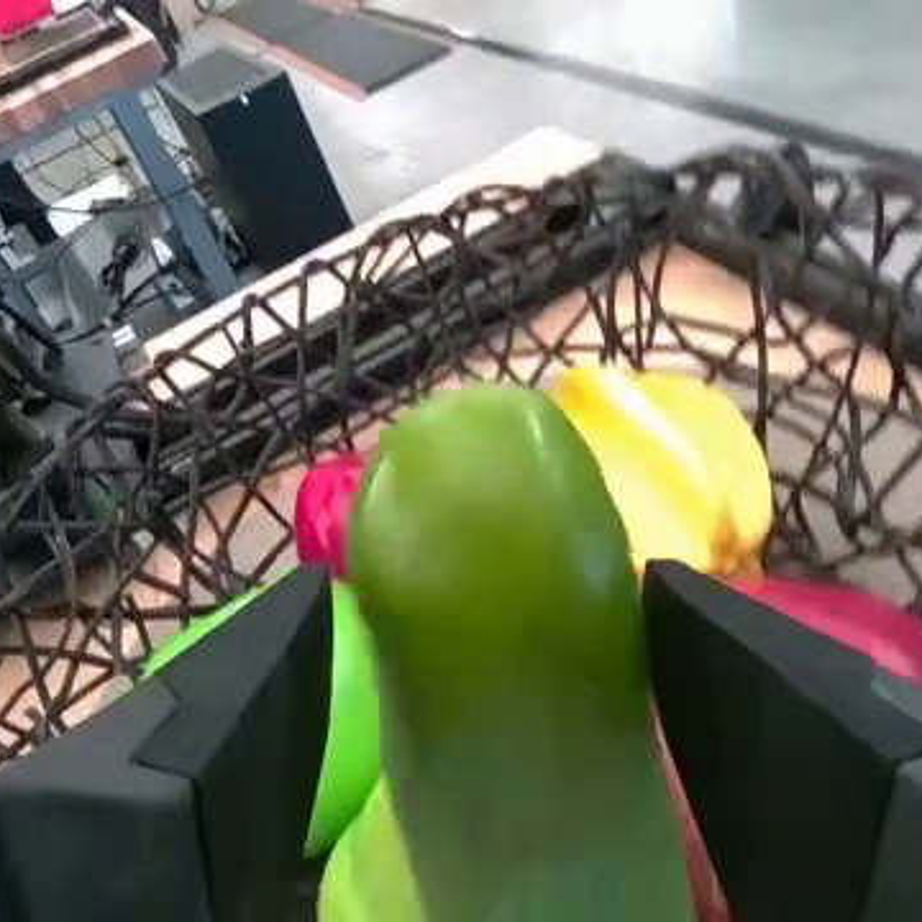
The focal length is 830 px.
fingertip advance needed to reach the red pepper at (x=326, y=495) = 15.8 cm
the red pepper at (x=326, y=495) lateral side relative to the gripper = left
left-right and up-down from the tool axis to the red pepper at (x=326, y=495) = left 4.0 cm, down 5.1 cm
